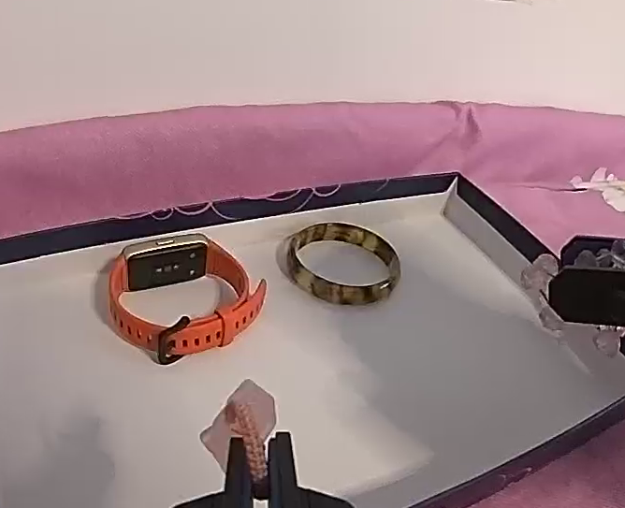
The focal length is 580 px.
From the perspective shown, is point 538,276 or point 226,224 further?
point 226,224

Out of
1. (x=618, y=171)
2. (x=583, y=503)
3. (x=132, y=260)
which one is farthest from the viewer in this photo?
(x=618, y=171)

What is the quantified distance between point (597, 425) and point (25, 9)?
0.37 m

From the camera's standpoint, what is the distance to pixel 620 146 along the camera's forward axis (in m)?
0.55

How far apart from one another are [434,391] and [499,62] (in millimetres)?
319

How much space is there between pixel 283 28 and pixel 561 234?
0.24 metres

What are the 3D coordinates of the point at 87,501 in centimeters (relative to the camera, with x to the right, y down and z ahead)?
(-7.9, 8.8, 18.0)

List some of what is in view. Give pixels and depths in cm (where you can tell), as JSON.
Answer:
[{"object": "small pink bracelet", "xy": [248, 418]}, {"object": "clear bead bracelet", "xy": [541, 275]}, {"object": "mottled bangle", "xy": [341, 275]}, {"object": "dark blue box", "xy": [526, 462], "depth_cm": 20.1}, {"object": "orange watch", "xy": [181, 301]}]

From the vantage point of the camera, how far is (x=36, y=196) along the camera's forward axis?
32.3cm

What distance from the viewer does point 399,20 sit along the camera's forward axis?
0.39 metres

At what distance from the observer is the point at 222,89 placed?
36.7cm

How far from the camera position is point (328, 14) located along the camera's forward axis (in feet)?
1.21

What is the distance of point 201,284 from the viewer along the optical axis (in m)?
0.28

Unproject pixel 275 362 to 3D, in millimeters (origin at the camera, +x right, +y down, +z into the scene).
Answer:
(-16, 48, 252)

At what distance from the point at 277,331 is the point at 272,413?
5.07 inches

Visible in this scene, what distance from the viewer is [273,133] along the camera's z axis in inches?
14.94

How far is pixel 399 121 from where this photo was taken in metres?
0.42

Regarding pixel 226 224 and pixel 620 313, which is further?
pixel 226 224
